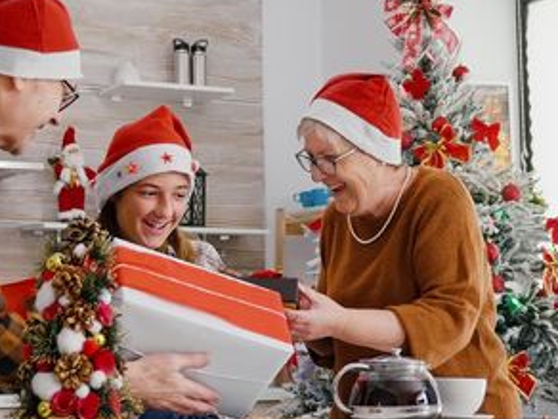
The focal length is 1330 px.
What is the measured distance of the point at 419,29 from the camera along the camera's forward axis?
183 inches

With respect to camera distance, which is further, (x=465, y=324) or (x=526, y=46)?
(x=526, y=46)

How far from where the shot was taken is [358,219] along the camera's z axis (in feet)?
8.52

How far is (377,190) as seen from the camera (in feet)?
8.29

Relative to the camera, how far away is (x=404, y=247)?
8.14ft

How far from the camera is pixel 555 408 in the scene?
499cm

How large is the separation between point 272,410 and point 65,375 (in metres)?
3.18

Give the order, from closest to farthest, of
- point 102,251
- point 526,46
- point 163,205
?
point 102,251, point 163,205, point 526,46

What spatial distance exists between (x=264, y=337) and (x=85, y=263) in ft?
0.99

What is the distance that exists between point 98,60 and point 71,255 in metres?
3.73

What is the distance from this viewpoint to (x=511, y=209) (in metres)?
4.52

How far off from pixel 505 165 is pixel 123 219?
222 cm

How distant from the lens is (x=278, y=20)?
5.87 m

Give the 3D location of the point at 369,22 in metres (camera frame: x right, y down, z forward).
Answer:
(0.38, -0.79, 5.63)

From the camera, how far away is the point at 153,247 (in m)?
2.77

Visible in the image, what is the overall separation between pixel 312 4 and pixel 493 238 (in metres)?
1.88

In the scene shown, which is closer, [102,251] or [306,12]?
[102,251]

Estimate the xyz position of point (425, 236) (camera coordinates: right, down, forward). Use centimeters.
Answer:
(26, 5, 239)

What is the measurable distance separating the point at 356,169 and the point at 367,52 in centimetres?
314

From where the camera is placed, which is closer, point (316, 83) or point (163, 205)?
point (163, 205)

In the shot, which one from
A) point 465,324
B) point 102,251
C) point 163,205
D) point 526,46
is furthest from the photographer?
point 526,46

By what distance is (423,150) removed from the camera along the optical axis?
4507mm

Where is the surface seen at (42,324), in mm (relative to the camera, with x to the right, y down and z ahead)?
(-315, 153, 1780)
